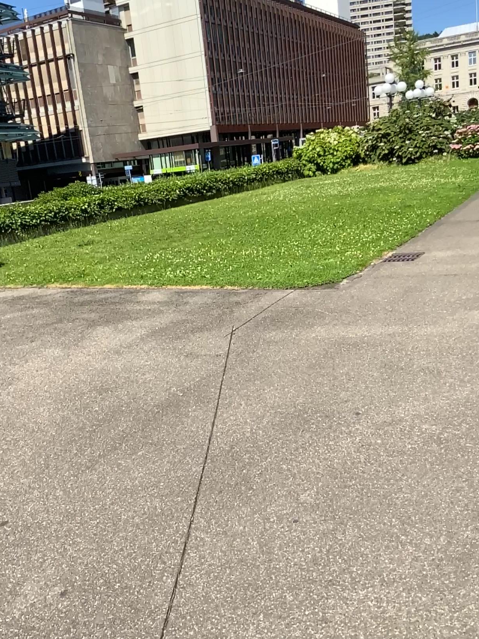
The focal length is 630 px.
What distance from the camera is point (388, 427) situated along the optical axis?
313cm

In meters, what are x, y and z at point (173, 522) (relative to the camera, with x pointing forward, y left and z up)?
(2.55, 0.27, -0.82)

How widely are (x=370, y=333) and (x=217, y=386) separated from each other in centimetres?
138

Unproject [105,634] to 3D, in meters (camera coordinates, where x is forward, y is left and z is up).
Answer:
(2.00, 0.43, -1.01)

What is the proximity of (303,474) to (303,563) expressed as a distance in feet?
1.99

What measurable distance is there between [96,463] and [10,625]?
1.09m

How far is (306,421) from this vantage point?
331 cm

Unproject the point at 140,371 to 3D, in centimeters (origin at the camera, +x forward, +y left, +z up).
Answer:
(443, 70, -37)

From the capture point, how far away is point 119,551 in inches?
94.9

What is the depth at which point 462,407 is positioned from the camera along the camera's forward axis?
324 centimetres

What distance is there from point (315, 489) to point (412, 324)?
244 cm

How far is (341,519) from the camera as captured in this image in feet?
8.00

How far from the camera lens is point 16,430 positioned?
12.0ft

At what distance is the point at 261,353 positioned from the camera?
4.51m

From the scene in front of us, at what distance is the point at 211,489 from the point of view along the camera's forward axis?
2758 millimetres

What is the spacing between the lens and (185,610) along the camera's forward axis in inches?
80.9
